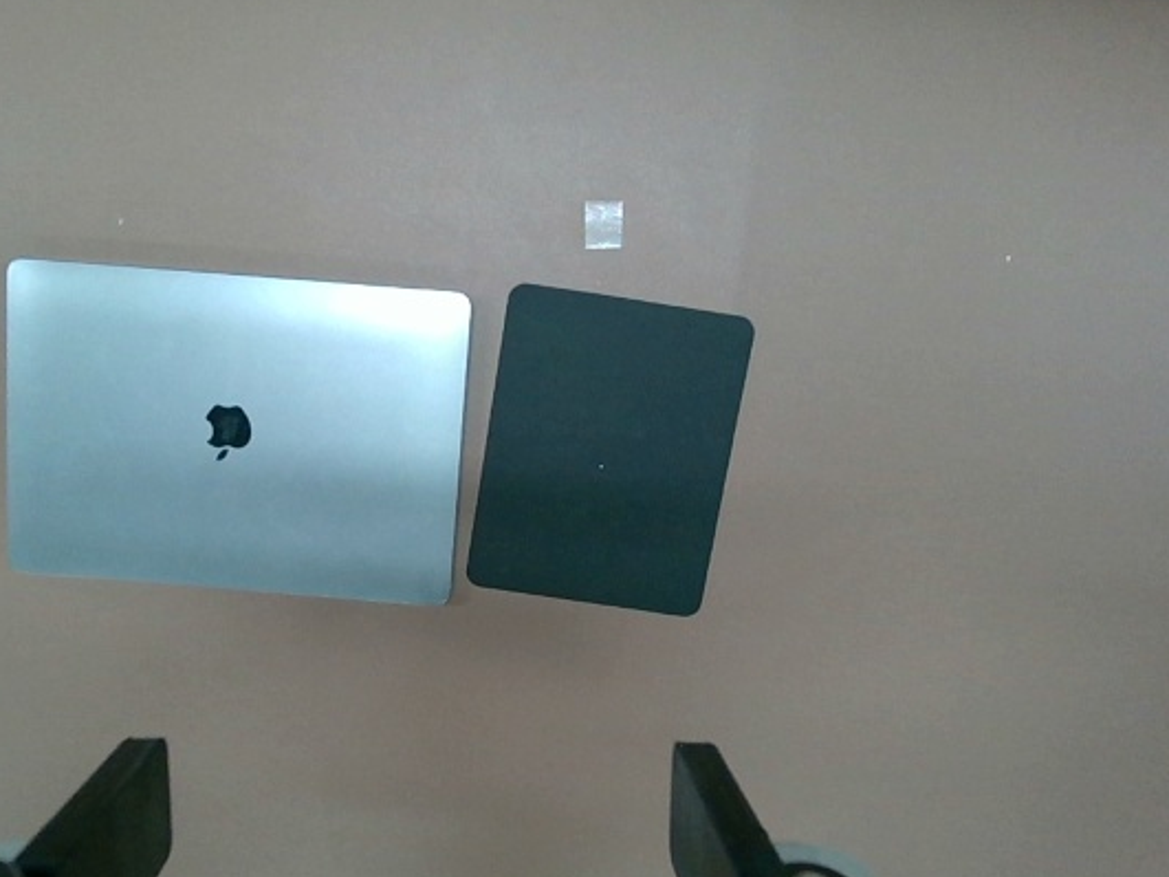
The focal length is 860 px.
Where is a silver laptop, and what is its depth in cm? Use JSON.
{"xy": [227, 430], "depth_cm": 56.1}
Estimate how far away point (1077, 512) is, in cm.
57.7
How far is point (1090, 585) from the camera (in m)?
0.585
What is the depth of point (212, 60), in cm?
53.8
